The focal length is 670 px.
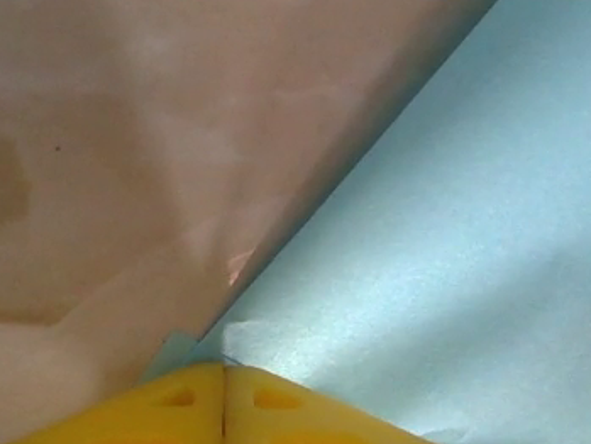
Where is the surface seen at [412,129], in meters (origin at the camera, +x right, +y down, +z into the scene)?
(0.016, -0.013, 0.092)

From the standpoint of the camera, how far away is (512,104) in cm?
9.8

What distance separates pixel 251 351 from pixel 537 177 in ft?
0.168

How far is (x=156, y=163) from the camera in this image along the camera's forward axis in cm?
7.7

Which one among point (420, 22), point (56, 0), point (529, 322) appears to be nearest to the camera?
point (56, 0)

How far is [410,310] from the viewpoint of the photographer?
106 millimetres

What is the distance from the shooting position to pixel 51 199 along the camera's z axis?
0.073 metres

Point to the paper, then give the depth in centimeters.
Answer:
(535, 219), 11.0 centimeters

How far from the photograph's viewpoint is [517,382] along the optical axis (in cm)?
12.6

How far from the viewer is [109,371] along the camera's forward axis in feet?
0.284

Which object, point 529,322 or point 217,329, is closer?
point 217,329

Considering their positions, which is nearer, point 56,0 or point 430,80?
point 56,0

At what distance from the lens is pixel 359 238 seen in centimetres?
9.5

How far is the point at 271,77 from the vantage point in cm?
7.9

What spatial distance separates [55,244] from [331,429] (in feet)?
0.122

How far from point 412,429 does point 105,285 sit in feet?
0.205

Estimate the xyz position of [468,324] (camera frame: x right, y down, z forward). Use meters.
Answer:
(0.027, 0.016, 0.113)

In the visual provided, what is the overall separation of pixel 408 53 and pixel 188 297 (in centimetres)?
4.3
